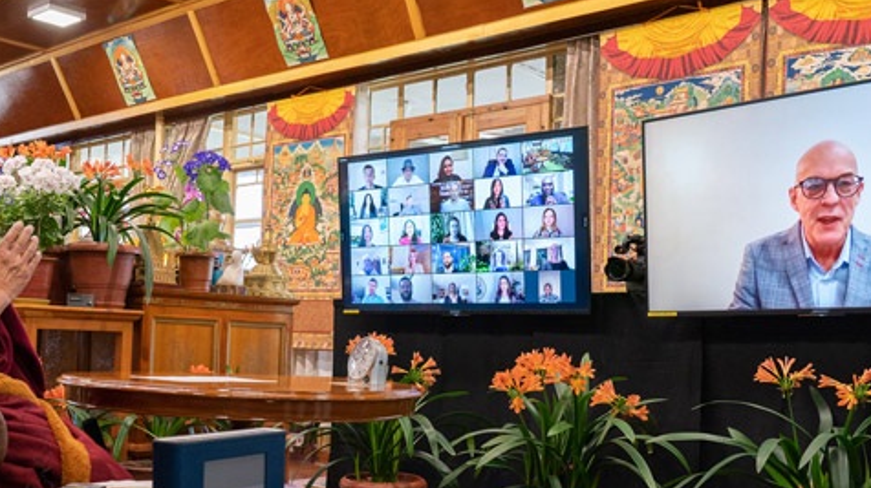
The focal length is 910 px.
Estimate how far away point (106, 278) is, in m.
3.18
